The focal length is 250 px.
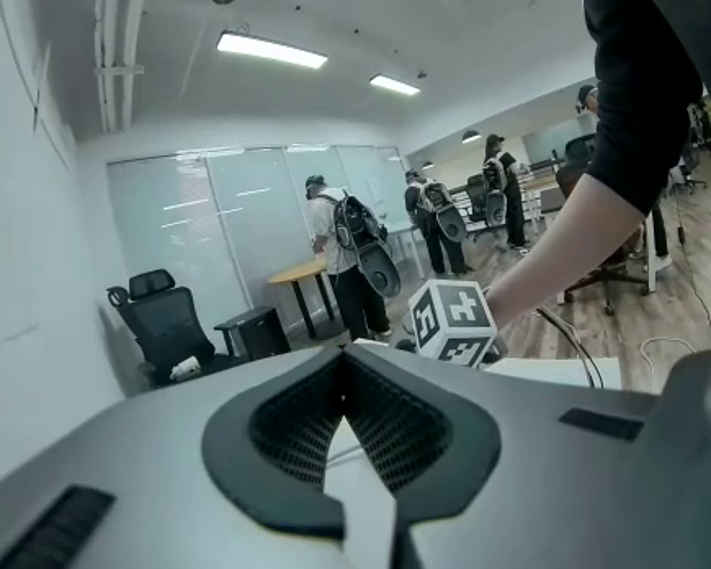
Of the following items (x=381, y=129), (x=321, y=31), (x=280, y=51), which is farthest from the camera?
(x=381, y=129)

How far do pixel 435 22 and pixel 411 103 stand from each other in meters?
1.843

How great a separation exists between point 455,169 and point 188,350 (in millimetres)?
5129

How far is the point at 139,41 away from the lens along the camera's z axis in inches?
42.48

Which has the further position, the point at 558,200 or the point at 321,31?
the point at 321,31

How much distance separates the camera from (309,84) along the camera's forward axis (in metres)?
3.031

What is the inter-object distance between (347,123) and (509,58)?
3293mm

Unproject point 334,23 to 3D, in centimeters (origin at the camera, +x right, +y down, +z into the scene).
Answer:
(-21.8, -344.9, 215.0)

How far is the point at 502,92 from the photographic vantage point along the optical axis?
3.237m

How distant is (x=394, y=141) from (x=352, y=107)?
1.395 m

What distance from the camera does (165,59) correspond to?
1.459 m

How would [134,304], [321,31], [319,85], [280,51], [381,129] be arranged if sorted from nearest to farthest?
[134,304] < [280,51] < [321,31] < [319,85] < [381,129]

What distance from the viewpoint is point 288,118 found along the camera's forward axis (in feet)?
10.109

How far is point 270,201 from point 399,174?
3252 millimetres

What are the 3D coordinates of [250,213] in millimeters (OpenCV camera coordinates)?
(-1267, -829, 2728)

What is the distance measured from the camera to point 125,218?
5.750ft

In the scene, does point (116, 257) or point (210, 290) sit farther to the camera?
point (210, 290)

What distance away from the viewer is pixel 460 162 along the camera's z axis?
435.5 centimetres

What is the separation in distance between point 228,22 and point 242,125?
131.6 centimetres

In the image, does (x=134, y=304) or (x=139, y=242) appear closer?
(x=134, y=304)

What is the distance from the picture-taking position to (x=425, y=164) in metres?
4.711

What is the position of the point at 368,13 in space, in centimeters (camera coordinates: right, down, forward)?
(27.3, -361.8, 211.3)

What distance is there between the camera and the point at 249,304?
8.937 ft
